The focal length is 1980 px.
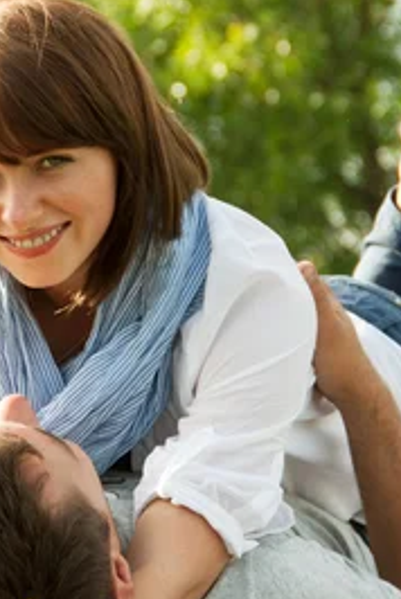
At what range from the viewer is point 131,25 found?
14.8 m

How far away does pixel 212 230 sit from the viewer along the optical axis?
4.18m

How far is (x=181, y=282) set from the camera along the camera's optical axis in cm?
403

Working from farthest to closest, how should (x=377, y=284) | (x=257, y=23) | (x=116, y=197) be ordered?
(x=257, y=23) > (x=377, y=284) > (x=116, y=197)

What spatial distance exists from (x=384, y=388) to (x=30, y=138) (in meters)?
1.02

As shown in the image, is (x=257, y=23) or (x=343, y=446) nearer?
(x=343, y=446)

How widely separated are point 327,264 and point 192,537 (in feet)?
39.2

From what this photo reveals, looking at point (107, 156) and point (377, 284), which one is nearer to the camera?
point (107, 156)

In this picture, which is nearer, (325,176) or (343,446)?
(343,446)

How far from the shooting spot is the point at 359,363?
424 cm

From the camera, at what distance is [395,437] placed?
423 cm

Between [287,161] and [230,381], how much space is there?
37.0 ft

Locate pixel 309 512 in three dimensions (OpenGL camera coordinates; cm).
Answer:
(24, -47, -443)

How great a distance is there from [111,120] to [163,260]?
0.35 m

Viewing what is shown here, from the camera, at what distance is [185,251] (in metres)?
4.06

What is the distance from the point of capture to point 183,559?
364 centimetres

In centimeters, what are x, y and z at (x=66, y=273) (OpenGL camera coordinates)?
(-27, 5, -400)

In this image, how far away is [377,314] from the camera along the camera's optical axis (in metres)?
5.26

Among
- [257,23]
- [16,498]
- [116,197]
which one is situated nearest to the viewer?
[16,498]

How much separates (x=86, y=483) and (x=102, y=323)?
2.01 ft

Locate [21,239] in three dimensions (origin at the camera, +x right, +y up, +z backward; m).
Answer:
(-0.36, 0.12, -3.93)

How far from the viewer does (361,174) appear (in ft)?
51.8

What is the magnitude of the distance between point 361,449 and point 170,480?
68cm
